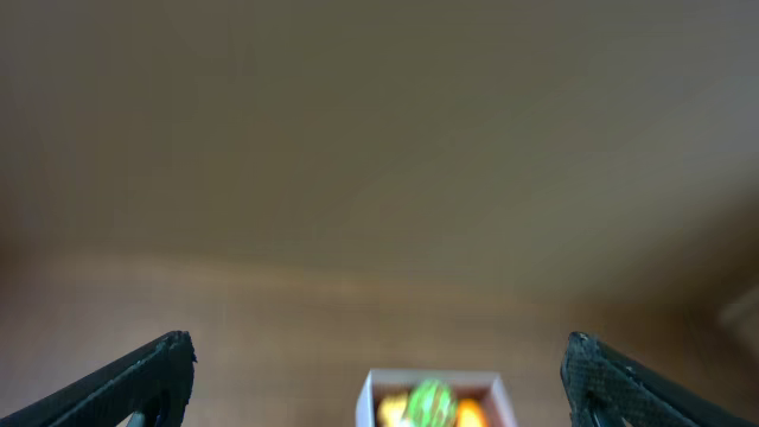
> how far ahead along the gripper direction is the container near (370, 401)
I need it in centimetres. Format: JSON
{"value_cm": 26.2}
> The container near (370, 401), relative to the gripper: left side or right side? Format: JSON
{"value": "left"}
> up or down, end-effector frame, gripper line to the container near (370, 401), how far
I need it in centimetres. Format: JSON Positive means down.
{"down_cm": 35.5}
